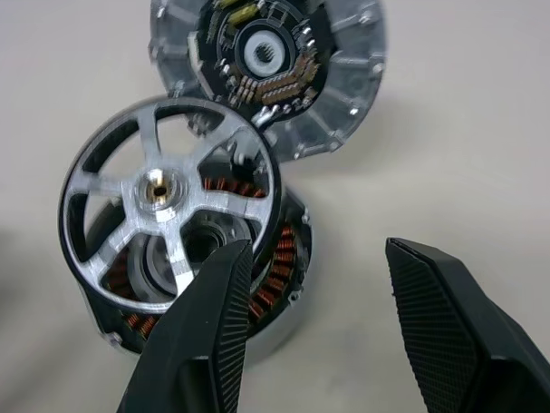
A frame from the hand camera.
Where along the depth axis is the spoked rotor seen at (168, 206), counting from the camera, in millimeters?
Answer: Close to 117 mm.
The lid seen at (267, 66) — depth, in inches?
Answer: It's about 5.6 in away.
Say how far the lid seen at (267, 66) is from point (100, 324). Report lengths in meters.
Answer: It comes to 0.114 m.
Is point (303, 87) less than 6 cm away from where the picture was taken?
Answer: no
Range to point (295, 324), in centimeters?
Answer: About 14.4 cm.
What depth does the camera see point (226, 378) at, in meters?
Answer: Depth: 0.068 m.
